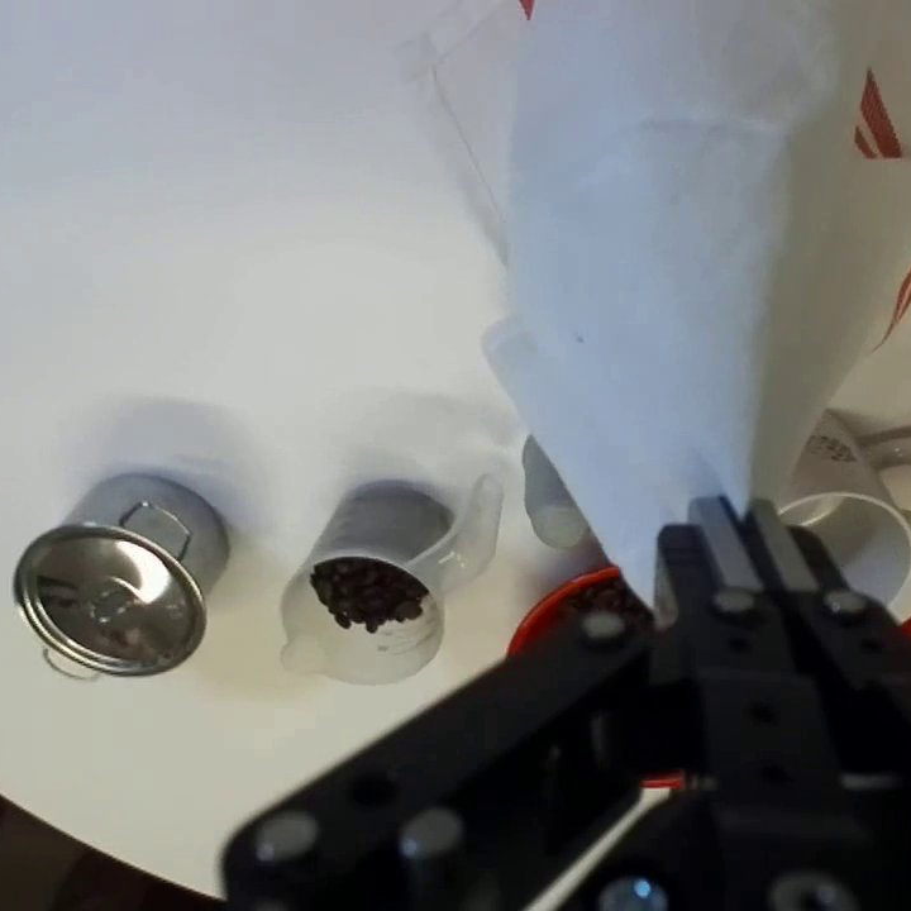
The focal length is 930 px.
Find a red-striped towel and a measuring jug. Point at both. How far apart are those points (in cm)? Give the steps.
Red-striped towel: pixel (658, 266), depth ≈ 17.2 cm
Measuring jug: pixel (386, 526), depth ≈ 48.7 cm
Gap across the image ≈ 13.1 cm
Depth gap = 48.7 - 17.2 = 31.5 cm
Straight-line distance = sqrt(gap across the image^2 + depth gap^2) = sqrt(13.1^2 + 31.5^2) = 34.1 cm
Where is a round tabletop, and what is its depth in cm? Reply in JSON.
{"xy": [3, 315], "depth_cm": 48.2}
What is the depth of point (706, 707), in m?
0.10
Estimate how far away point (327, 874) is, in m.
0.08
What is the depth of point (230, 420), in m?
0.51
